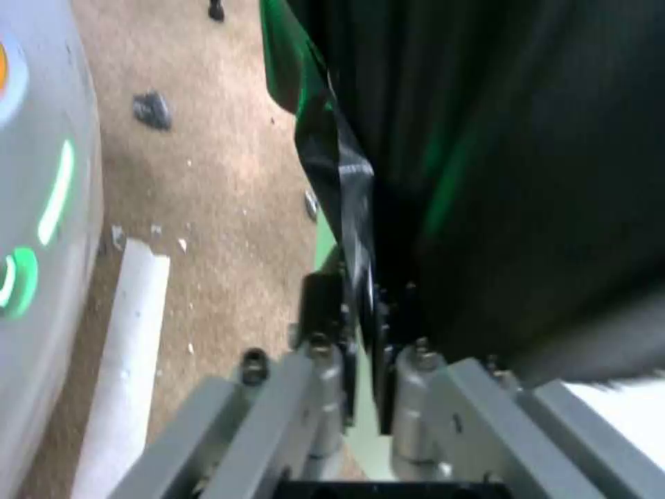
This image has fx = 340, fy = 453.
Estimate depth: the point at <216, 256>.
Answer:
About 486 millimetres.
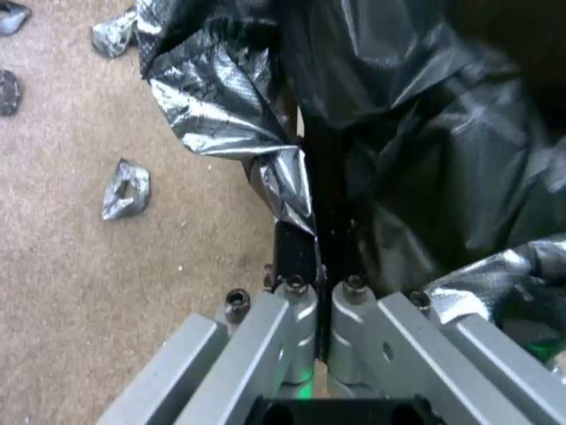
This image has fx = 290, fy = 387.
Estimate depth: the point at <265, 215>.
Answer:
About 364 millimetres.
